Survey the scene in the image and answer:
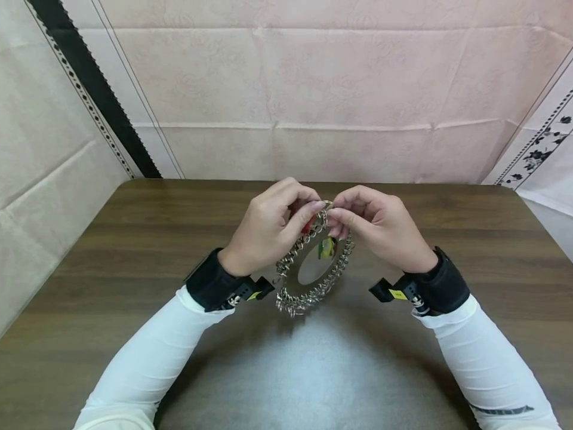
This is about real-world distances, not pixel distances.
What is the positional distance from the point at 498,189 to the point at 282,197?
2.202ft

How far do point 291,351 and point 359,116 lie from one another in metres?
0.494

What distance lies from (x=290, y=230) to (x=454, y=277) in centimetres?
18.6

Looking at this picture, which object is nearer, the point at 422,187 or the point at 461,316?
the point at 461,316

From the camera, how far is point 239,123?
0.610 metres

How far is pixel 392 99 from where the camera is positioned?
0.529 m

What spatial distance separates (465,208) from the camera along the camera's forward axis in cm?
63.5

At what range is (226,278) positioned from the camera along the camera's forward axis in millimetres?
310

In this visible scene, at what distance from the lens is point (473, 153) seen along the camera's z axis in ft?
2.176

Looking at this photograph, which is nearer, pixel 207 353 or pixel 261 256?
pixel 261 256

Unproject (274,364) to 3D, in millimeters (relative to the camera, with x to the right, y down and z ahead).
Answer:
(-17, 247, 426)

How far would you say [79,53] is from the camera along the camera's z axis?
0.529m

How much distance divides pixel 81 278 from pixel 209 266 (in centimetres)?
39.0

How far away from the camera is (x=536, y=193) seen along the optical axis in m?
0.652

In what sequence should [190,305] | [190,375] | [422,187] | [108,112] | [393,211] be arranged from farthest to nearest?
[422,187] > [108,112] > [190,375] > [190,305] > [393,211]

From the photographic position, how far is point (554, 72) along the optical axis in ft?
1.544

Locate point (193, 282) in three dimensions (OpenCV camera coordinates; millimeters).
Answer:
(-102, 82, 319)

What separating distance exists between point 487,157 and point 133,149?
861mm

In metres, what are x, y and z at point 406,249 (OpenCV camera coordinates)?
(0.125, 0.040, 0.286)

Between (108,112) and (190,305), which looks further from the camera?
(108,112)

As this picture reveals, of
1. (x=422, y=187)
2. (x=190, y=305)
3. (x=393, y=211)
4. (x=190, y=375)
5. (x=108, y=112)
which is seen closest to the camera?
(x=393, y=211)

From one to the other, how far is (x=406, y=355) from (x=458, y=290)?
19.5 cm

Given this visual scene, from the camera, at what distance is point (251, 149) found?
0.661m
